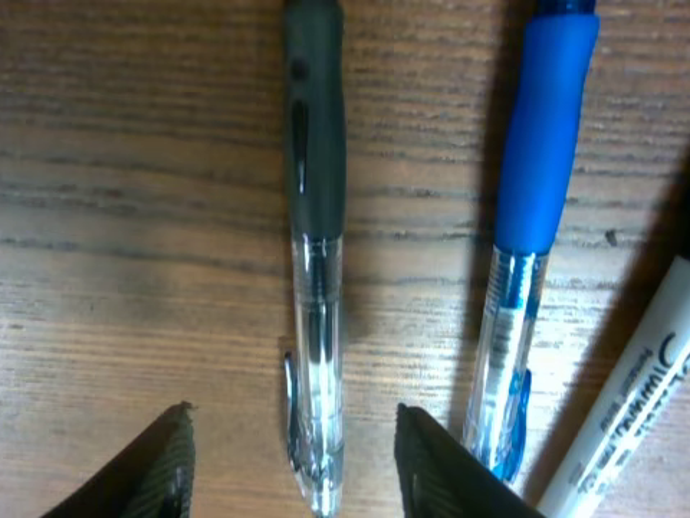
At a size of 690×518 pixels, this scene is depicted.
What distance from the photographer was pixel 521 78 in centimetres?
8.6

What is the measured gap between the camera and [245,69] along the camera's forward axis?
0.09 meters

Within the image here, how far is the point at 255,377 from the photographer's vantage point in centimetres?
11.7

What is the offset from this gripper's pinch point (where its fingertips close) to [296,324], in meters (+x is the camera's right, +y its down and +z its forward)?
(-0.001, -0.019, 0.013)

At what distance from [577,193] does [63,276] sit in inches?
4.53

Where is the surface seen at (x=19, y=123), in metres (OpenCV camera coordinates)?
(-0.067, -0.028, 0.090)

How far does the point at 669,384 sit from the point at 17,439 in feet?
0.54

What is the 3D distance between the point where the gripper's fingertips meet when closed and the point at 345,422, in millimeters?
32

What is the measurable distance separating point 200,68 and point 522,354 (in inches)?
3.50

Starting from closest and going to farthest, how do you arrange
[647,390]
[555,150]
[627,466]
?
[555,150] < [647,390] < [627,466]

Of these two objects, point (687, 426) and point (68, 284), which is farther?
point (687, 426)

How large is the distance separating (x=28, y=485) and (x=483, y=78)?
164mm

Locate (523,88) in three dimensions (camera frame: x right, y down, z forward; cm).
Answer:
(3.1, -3.0, 8.6)

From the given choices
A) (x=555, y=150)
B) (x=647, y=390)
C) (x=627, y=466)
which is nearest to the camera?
(x=555, y=150)

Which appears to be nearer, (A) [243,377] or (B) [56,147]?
(B) [56,147]

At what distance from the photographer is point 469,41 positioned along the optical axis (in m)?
0.09

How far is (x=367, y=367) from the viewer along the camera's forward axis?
116 mm

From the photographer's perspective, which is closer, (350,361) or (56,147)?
(56,147)

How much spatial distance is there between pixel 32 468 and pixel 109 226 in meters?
0.09

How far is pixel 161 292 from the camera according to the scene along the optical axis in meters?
0.11

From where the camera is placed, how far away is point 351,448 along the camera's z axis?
0.13 m

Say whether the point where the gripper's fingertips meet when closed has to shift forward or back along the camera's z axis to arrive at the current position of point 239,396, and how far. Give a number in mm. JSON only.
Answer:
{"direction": "forward", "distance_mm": 25}

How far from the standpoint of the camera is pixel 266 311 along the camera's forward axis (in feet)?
0.36

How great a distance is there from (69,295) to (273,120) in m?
0.07

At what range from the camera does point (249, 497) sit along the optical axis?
0.440 feet

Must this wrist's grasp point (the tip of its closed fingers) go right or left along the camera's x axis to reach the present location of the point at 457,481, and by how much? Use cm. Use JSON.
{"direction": "right", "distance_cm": 2.5}

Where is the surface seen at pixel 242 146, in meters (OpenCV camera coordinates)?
(-0.021, -0.023, 0.094)
